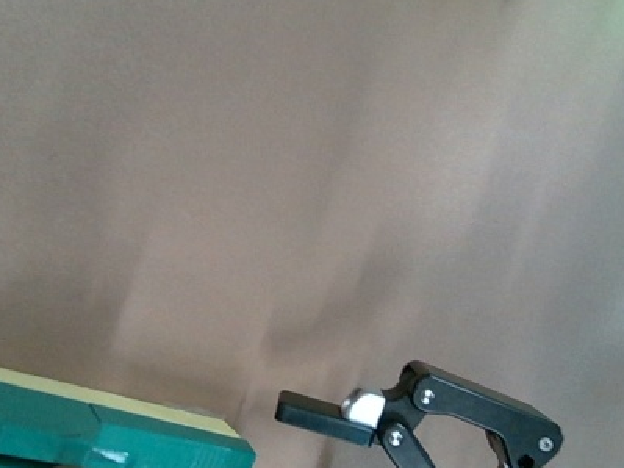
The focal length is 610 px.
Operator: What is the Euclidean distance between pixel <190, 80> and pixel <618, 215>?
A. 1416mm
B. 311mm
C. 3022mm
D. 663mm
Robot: B. 311mm
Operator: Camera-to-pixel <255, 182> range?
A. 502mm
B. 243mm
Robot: B. 243mm
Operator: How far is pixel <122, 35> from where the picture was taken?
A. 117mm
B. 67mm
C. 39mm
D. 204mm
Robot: D. 204mm
